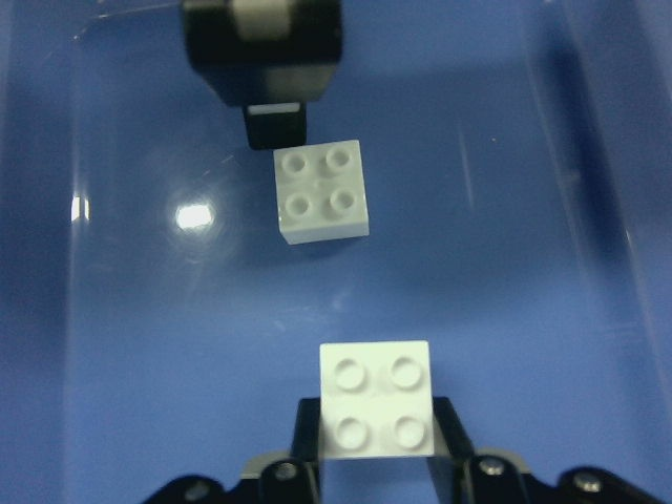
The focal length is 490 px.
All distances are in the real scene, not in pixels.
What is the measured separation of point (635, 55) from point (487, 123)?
0.183 ft

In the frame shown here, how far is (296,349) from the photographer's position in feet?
0.60

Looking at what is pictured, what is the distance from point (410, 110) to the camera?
0.20 metres

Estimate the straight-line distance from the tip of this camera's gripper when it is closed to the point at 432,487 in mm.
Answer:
33

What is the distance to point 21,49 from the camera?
199 mm

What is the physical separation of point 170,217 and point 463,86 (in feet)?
0.43

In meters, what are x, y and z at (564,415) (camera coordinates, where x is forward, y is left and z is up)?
(0.171, -0.079, -0.057)

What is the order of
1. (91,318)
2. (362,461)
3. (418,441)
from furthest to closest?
(91,318), (362,461), (418,441)

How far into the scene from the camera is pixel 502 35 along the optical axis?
0.21m

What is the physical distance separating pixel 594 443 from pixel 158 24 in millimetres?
247

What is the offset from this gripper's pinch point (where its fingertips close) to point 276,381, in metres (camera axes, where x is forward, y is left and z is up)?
(0.021, 0.035, 0.009)

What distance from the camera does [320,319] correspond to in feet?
0.61

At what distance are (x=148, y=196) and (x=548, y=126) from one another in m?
0.17

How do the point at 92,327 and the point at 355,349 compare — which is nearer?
the point at 355,349

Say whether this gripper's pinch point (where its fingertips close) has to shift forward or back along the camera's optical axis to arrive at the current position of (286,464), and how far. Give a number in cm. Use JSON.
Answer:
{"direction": "back", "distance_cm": 4.6}

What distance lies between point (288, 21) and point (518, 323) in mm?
140

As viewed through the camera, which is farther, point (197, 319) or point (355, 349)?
point (197, 319)

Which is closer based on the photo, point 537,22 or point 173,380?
point 173,380

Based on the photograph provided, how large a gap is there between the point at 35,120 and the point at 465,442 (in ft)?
0.66

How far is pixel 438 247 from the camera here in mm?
188

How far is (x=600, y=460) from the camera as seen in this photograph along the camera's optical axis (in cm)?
16.7

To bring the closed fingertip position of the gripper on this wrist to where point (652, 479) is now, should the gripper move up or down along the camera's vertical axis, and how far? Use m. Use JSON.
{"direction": "down", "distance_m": 0.019}

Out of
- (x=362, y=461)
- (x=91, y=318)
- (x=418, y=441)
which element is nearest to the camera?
(x=418, y=441)

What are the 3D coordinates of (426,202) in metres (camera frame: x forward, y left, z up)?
(0.193, -0.035, 0.020)

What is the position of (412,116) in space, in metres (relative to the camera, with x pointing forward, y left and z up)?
(0.202, -0.031, 0.056)

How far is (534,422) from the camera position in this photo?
0.17 meters

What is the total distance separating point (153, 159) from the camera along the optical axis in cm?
20.7
